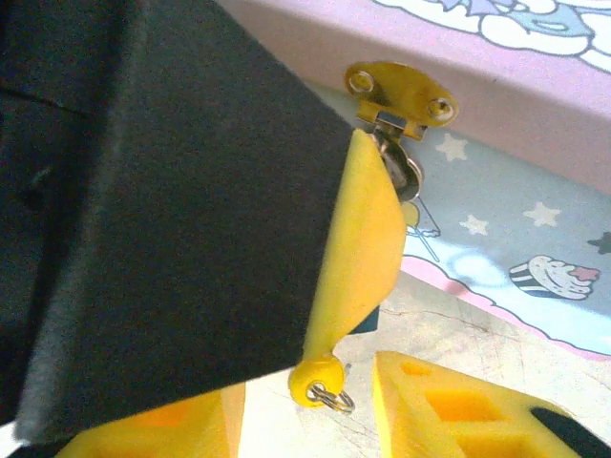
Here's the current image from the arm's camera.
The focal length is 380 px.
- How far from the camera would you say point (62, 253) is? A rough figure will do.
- around 41 millimeters
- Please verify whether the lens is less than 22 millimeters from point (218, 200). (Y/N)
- N
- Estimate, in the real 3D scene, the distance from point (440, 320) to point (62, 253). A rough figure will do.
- around 157 millimeters
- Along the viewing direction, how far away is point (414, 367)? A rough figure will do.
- around 81 millimeters
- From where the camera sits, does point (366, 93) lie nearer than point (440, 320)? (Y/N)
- Y
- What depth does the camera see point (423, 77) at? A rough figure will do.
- around 72 millimeters
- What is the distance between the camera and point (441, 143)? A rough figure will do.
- around 84 millimeters
